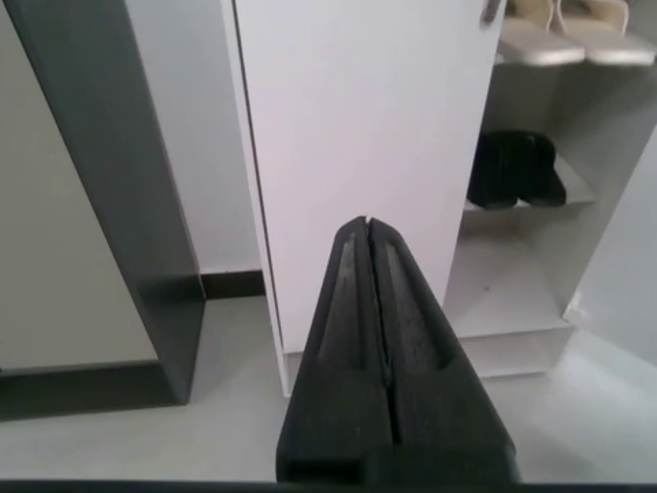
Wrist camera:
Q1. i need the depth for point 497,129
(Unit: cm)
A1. 81.9 centimeters

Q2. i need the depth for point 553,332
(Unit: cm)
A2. 78.6 centimeters

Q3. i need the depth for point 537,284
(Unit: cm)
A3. 81.6 centimeters

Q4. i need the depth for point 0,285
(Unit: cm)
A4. 58.0 centimeters

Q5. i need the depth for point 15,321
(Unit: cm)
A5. 62.3 centimeters

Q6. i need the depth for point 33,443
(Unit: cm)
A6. 74.5 centimeters

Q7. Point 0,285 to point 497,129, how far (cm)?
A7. 82.0 centimeters

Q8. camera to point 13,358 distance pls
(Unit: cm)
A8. 67.2 centimeters

